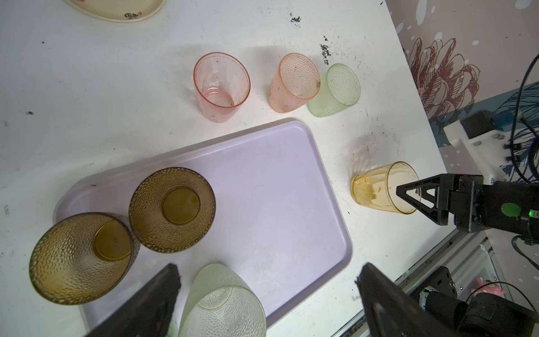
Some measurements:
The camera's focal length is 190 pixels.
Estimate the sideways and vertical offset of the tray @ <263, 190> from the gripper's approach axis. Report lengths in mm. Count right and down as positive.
[-8, 94]
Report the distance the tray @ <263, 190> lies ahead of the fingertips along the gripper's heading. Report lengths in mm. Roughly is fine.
207
